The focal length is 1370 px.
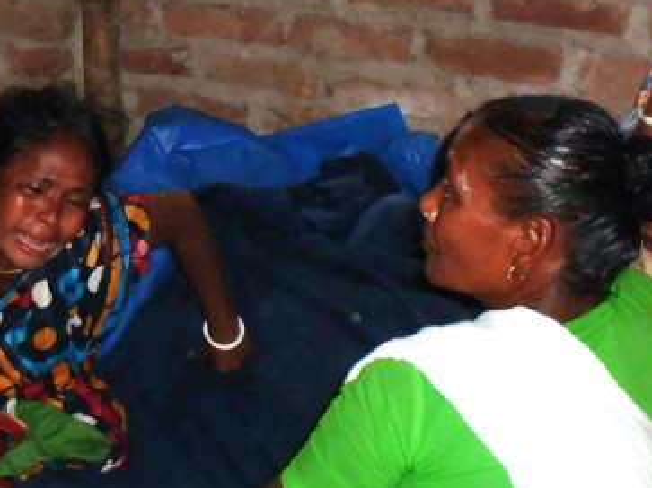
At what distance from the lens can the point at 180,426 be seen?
271 centimetres

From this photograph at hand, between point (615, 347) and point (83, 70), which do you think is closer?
point (615, 347)

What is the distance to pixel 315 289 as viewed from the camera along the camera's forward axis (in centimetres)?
294

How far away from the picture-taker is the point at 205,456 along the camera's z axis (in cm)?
263

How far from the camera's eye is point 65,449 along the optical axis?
2.55 m

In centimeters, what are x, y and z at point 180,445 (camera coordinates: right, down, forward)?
(-29, 40, 268)

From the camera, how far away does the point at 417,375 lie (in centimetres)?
150

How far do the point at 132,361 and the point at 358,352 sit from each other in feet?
1.60

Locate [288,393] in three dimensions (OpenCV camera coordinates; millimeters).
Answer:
(-75, 298, 2709)

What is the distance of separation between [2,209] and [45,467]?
1.94ft

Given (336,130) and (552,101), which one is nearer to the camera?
(552,101)

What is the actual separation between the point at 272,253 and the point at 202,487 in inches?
27.2

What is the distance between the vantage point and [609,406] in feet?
5.17

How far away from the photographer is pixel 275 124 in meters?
3.62

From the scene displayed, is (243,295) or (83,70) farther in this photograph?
(83,70)

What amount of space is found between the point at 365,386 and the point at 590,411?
26 centimetres

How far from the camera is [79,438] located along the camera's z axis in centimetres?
255

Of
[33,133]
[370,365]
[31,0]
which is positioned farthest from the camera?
[31,0]

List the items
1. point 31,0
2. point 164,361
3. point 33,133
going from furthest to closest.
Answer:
point 31,0 > point 164,361 > point 33,133

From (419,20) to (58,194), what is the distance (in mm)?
1376

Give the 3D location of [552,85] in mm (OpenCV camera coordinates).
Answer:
(551, -387, 3321)

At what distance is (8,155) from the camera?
2238 millimetres

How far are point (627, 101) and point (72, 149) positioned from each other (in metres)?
1.56
